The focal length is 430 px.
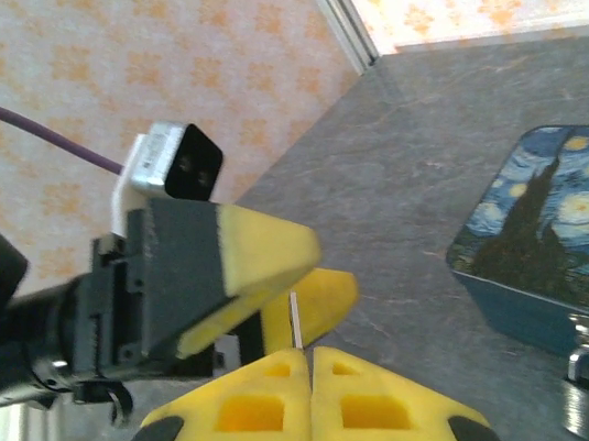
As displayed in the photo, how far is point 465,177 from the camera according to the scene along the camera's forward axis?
40.9cm

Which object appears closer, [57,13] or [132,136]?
[57,13]

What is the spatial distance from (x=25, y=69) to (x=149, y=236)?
0.536 m

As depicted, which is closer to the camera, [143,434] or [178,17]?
[143,434]

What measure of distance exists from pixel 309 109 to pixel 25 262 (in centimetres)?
62.6

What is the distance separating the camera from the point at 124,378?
0.557 ft

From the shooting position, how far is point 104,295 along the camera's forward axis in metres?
0.174

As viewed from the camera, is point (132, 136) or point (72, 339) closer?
point (72, 339)

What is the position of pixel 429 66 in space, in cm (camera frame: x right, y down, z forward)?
(19.6, -22.3, 60.5)

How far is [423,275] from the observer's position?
0.359 metres

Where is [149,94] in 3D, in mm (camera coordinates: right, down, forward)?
(-215, -188, 642)

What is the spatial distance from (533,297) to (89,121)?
600 millimetres

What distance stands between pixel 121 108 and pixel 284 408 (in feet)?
2.106

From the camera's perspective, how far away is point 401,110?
1.851ft

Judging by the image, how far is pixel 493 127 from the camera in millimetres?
433

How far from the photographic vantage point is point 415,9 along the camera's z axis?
63.8 centimetres

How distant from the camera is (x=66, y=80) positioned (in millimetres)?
586

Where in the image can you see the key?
[295,323]
